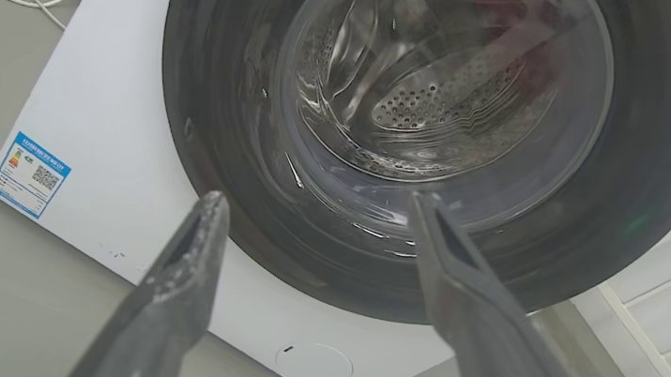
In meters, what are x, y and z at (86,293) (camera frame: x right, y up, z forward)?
(-0.339, -0.143, 0.624)

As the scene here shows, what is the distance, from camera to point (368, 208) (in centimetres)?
51.7

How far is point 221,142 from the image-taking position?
454 mm

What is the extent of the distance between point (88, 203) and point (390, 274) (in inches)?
14.97

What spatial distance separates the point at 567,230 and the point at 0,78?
34.41 inches

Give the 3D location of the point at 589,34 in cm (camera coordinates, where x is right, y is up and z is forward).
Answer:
(21.7, 13.2, 38.7)

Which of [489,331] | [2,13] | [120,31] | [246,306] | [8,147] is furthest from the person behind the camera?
[2,13]

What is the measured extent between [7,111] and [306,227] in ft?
1.844

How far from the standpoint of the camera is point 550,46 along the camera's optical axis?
415 millimetres

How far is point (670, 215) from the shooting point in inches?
16.71

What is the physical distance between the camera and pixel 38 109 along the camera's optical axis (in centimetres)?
49.5

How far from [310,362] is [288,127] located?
1.281ft

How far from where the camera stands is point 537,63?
0.432 meters

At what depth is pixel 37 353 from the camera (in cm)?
53.6

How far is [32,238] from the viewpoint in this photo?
617 millimetres

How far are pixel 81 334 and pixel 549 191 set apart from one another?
0.581m

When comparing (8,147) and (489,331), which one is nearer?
(489,331)

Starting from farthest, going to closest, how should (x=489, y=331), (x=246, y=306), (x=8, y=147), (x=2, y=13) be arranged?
(x=2, y=13)
(x=246, y=306)
(x=8, y=147)
(x=489, y=331)

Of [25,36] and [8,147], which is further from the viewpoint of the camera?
[25,36]

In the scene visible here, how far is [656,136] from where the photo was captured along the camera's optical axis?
40.0 cm

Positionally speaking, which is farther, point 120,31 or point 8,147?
point 8,147

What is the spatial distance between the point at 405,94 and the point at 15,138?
448mm

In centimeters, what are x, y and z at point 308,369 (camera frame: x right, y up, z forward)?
(-4.1, -27.4, 70.5)
